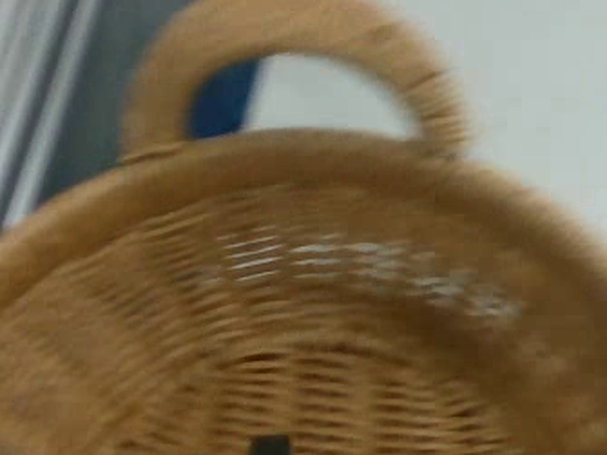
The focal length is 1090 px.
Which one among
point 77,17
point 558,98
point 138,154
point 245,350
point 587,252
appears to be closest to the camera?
point 587,252

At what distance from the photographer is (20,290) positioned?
0.37 m

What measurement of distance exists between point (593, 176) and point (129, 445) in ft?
0.66

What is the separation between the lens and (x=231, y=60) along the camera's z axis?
1.050 feet

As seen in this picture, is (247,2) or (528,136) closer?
(247,2)

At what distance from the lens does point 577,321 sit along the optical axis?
0.32m

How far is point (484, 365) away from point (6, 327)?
0.527 ft

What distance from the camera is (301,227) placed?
1.226 ft

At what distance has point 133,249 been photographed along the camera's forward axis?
0.38 metres

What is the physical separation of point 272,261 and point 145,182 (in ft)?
0.18

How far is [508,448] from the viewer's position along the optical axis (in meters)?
0.36

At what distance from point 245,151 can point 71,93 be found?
0.30 meters

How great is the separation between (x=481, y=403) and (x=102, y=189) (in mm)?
145

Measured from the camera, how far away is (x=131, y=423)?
394mm

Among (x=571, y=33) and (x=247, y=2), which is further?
(x=571, y=33)

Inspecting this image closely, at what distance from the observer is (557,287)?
0.33 m

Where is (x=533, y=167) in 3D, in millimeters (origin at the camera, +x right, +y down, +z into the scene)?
(90, -24, 428)

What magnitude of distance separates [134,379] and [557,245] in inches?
6.39

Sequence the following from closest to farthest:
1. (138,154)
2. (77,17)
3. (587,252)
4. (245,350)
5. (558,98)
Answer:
1. (587,252)
2. (138,154)
3. (245,350)
4. (558,98)
5. (77,17)

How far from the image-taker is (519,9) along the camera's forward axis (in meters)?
0.46

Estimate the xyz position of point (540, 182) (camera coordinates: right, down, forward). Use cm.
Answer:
(9.2, -1.8, 42.5)

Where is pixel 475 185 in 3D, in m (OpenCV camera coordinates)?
(0.053, -0.013, 0.334)

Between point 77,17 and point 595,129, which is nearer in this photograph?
point 595,129
